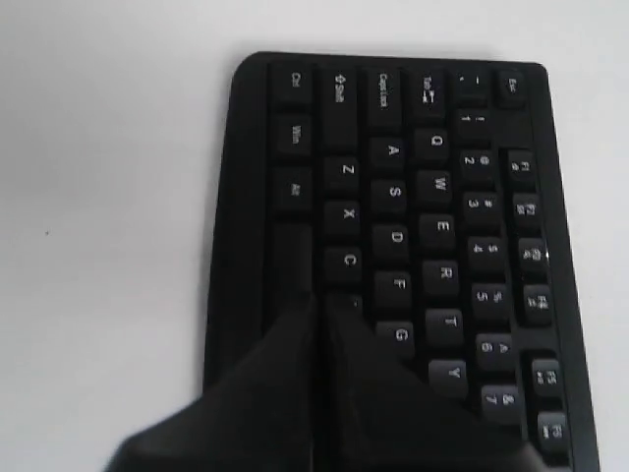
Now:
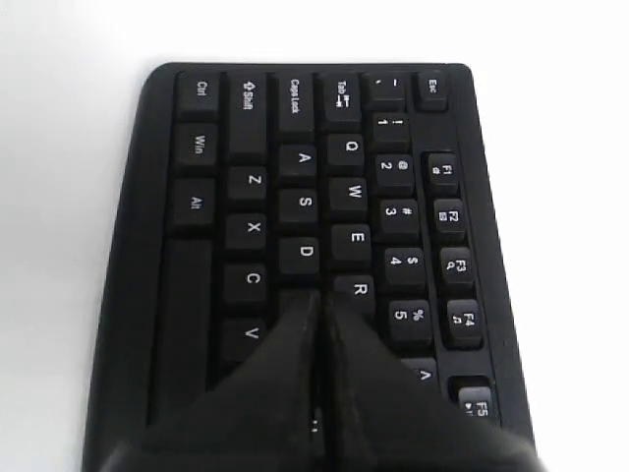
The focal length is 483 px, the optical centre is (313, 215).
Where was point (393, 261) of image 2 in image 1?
[475, 248]
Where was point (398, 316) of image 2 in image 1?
[480, 297]
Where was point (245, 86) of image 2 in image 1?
[336, 78]
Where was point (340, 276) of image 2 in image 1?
[428, 261]
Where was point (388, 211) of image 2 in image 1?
[471, 203]
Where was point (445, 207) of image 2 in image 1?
[523, 201]
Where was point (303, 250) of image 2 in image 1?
[394, 236]
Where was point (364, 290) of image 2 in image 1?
[449, 274]
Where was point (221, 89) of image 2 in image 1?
[314, 82]
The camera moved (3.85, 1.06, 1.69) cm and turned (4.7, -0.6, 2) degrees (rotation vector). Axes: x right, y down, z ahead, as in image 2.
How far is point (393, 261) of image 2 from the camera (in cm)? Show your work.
Match in image 1: (475, 248)
Lens distortion: small
Corrected for the turn = (475, 248) rotated by (-4.7, 0.6, -2) degrees = (484, 282)
Disparity in x = 484 - 393 = 91 px
Pixels from centre = 484 - 313 = 171 px
Depth = (focal length * move right - pixels from centre * move ahead) / disparity = (483 * 3.85 - 171 * 1.69) / 91 = (1859.55 - 288.99) / 91 = 1570.56 / 91 = 17.3 cm
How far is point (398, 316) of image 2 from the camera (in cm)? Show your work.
Match in image 1: (480, 297)
Lens distortion: small
Corrected for the turn = (480, 297) rotated by (-4.7, 0.6, -2) degrees = (492, 333)
Disparity in x = 492 - 398 = 94 px
Pixels from centre = 492 - 313 = 179 px
Depth = (focal length * move right - pixels from centre * move ahead) / disparity = (483 * 3.85 - 179 * 1.69) / 94 = (1859.55 - 302.51) / 94 = 1557.04 / 94 = 16.6 cm
